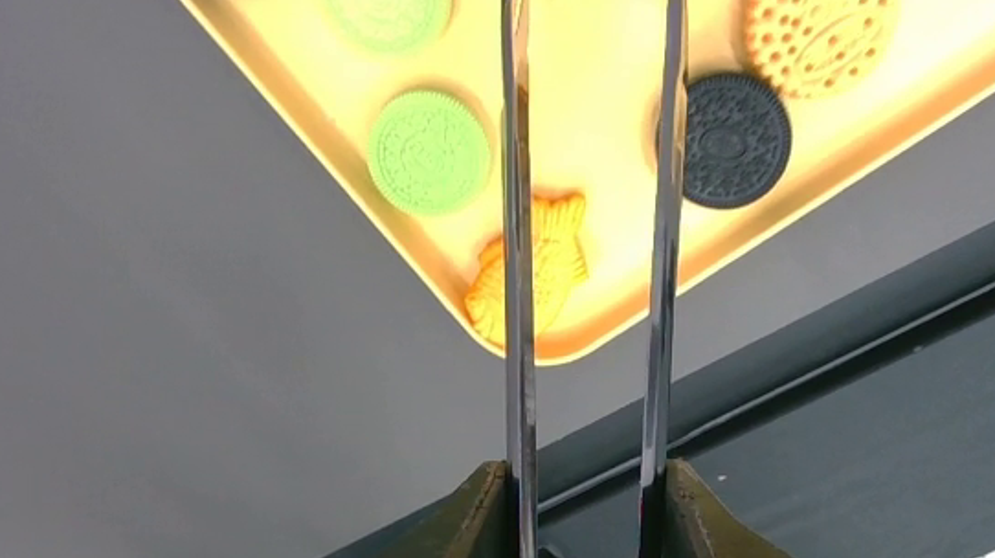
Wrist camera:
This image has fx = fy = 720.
Query: Suppose the brown round cookie at (821, 8) gets nudged to the left in the picture; would it end up more centred?
Result: yes
Query: If this photo were flipped vertically, top to bottom, would the brown round cookie at (821, 8) be on the left or right side of the orange fish-shaped cookie at (557, 219)?
Result: right
